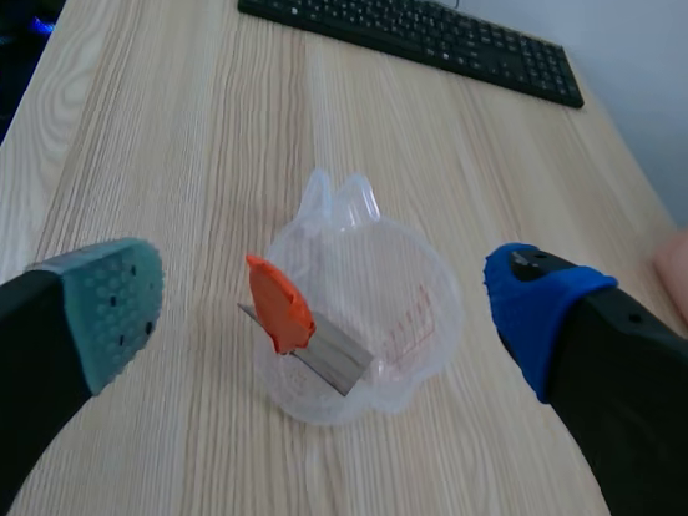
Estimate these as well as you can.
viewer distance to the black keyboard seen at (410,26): 21.0 inches
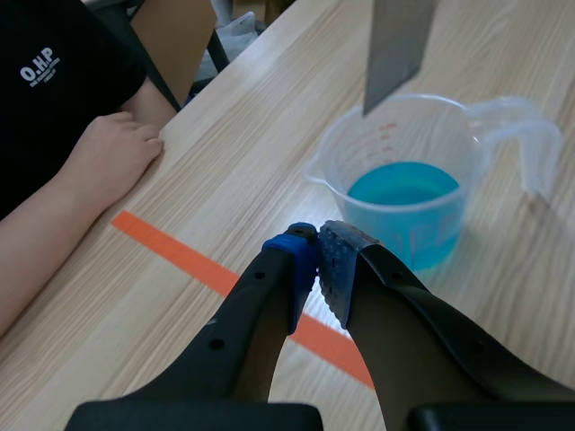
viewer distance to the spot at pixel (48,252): 12.9 inches
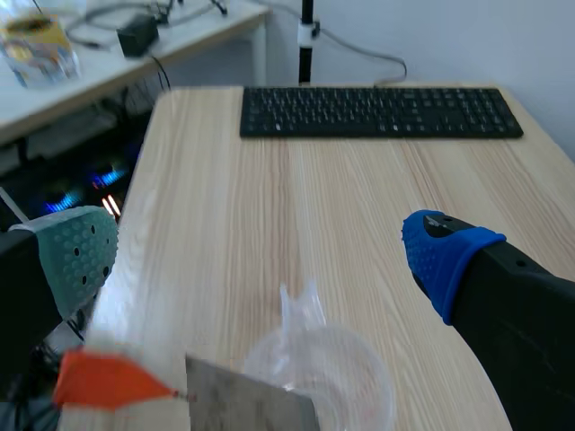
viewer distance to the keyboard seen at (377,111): 20.8 inches
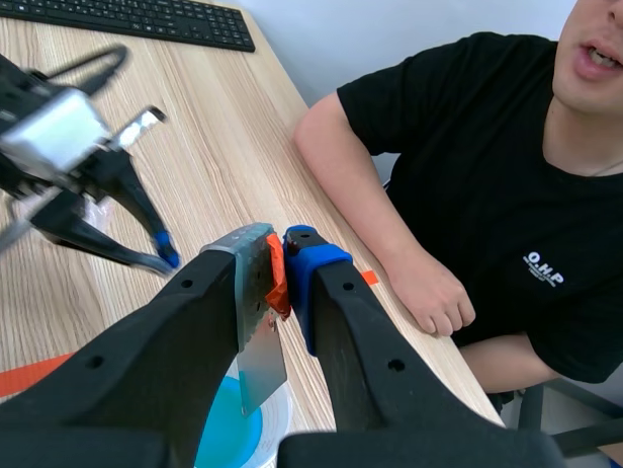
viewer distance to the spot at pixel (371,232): 21.5 inches
